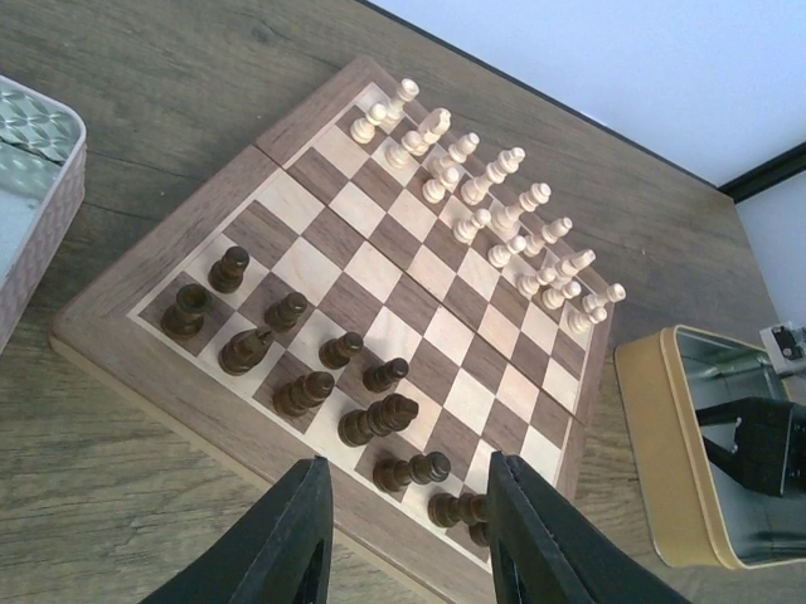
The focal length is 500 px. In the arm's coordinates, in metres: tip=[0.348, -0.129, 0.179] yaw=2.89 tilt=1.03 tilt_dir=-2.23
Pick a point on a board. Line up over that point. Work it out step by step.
Board: at (336, 227)
Going straight down, the gripper lands at: (210, 526)
Error right in the image ≈ 0.039 m
Error up in the image ≈ 0.161 m
Image right, in the arm's axes = (cos(yaw), sin(yaw)) = (cos(2.89), sin(2.89)) = (-0.969, 0.249)
Image up, in the arm's axes = (-sin(yaw), cos(yaw)) = (-0.249, -0.969)
Move = error right * image right + error up * image up = 0.039 * (-0.969, 0.249) + 0.161 * (-0.249, -0.969) = (-0.078, -0.146) m
New position = tip + move = (0.348, -0.129) + (-0.078, -0.146) = (0.270, -0.275) m
Length of the move = sqrt((-0.078)^2 + (-0.146)^2) = 0.166 m
Lined up before moving (within 0.02 m)? 0.166 >= 0.02, so no
